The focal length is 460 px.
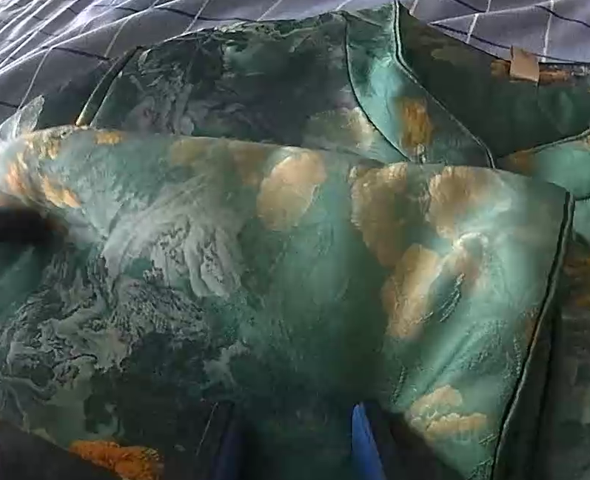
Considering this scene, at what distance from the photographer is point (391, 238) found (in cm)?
12.3

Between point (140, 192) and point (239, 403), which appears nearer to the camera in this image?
point (239, 403)

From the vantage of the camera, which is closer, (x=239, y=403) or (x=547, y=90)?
(x=239, y=403)

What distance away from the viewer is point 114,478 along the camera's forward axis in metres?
0.100

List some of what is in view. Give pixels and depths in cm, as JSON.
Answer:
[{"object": "large green garment", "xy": [306, 262], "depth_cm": 12.8}]

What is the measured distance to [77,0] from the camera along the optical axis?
47.4cm

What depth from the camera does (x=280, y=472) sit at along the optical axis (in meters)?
0.106

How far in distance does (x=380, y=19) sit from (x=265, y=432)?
207 mm

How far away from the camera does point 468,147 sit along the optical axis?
0.158m

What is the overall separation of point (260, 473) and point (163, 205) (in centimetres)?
9.0

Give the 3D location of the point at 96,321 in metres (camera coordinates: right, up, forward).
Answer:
(-0.064, -0.025, 0.137)

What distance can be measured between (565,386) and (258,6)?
31.7 centimetres

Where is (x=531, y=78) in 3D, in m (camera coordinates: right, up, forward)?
(0.121, 0.087, 0.205)

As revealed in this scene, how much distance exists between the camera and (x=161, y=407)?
0.117m

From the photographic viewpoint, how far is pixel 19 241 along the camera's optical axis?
16.8 centimetres

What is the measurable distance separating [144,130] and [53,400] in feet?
0.402

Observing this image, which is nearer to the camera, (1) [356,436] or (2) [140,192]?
(1) [356,436]

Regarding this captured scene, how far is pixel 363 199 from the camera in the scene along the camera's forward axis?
12.9 centimetres
